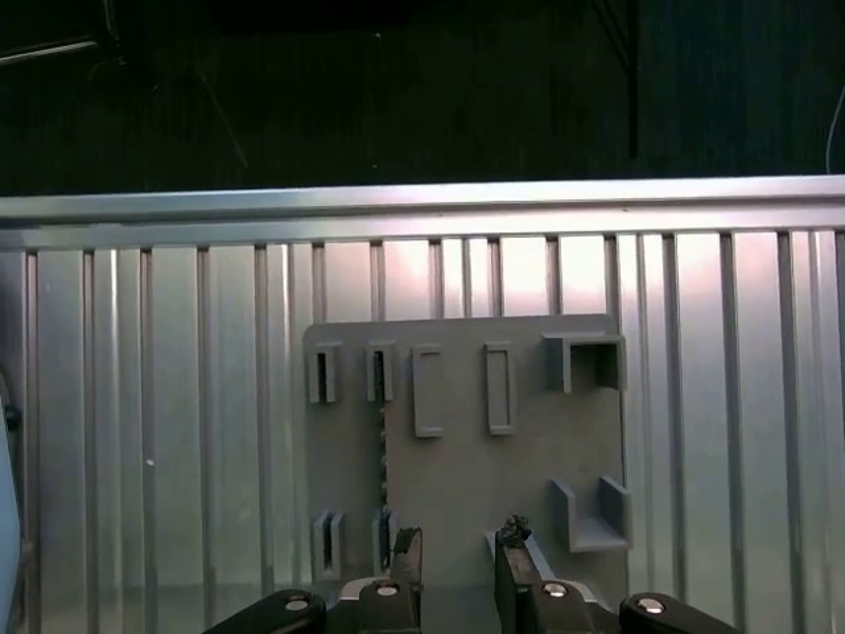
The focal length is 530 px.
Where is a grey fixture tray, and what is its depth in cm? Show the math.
Position in the image: (503, 422)
Edge pixels: (307, 467), (621, 456)
Size in the image = √((621 - 307)² + (467 - 456)²) = 314 px
Actual size ≈ 20.7 cm
Distance = focal length · actual size / size in the image = 530 · 20.7 / 314 = 34.9 cm
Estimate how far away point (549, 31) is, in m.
1.166
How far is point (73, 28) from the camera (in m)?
1.152
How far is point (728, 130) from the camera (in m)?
1.168
